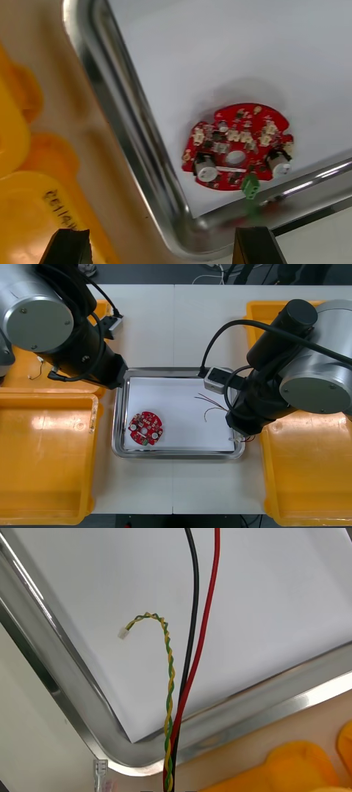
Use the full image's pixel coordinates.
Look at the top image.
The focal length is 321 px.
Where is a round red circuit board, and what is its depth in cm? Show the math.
Pixel: (238, 145)
Endpoints: (182, 164), (288, 131)
Apparent size = √((288 - 182)² + (164 - 131)²) = 111 px
True size ≈ 9.7 cm
Depth = focal length · true size / apparent size = 321 · 9.7 / 111 = 28.1 cm
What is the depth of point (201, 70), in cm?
24.8
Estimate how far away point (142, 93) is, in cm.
24.5
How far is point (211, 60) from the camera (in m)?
0.247
